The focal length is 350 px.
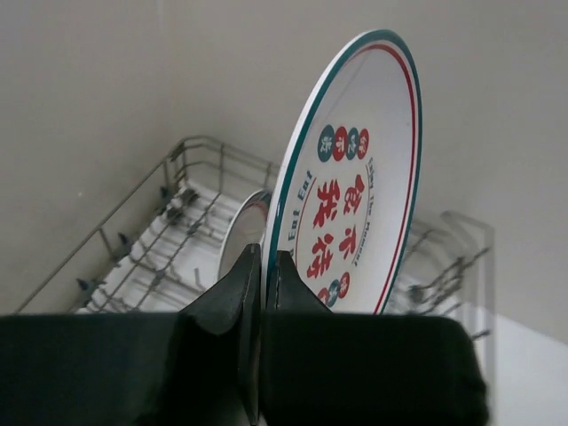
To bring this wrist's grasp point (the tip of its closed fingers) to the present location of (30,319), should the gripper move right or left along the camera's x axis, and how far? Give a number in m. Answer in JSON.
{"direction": "left", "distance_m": 0.019}

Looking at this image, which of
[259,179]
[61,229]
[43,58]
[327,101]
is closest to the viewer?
[327,101]

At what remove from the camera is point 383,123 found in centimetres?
21.0

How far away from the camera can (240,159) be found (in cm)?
59.2

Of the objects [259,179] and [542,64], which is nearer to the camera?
[542,64]

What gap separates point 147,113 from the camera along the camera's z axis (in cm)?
49.6

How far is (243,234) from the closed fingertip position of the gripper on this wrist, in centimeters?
31.4

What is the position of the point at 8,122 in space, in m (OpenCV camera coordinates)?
(-0.249, -0.084, 0.311)

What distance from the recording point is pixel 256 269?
11.6 centimetres

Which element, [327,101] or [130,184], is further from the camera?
[130,184]

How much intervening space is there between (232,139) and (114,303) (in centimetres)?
31.2

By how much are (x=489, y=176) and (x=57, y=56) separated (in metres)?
0.495

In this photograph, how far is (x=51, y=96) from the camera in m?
0.341

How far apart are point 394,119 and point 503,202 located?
325 mm

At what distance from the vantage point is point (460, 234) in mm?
525

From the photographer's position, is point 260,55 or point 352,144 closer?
point 352,144

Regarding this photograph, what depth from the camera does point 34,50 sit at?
1.007 ft

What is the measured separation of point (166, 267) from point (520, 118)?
51.8 centimetres

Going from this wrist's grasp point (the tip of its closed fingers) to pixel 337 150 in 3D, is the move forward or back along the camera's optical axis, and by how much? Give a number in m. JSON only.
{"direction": "forward", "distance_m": 0.029}

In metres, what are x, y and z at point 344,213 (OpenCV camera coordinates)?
(0.036, -0.002, 0.205)

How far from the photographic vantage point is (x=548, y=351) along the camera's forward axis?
0.616 metres

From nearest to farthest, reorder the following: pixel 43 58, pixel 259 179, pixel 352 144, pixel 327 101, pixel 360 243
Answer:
pixel 327 101 < pixel 352 144 < pixel 360 243 < pixel 43 58 < pixel 259 179

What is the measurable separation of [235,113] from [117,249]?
0.268 metres

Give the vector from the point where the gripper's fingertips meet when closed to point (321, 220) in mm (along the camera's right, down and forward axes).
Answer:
(26, -14, 34)

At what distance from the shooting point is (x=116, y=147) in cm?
46.2

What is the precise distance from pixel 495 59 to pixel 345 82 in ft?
0.866

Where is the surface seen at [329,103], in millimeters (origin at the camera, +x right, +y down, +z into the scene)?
(20, -50, 156)
